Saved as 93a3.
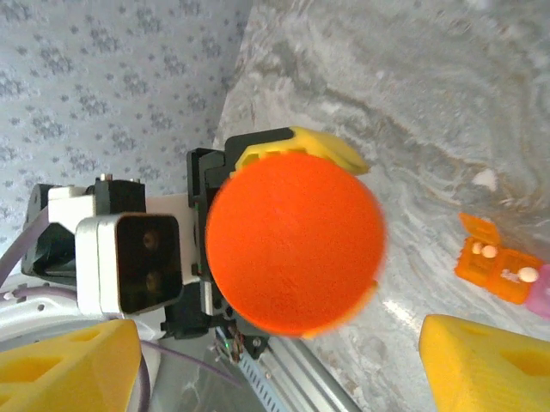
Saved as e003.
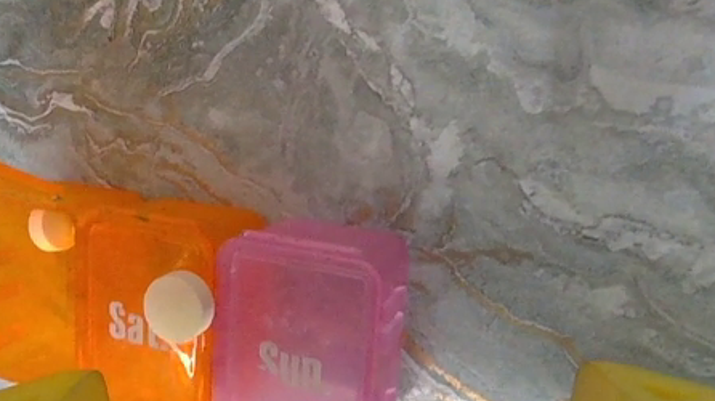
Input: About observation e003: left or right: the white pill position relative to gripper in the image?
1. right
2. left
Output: 2
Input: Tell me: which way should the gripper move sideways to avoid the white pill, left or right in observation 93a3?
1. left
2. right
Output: 1
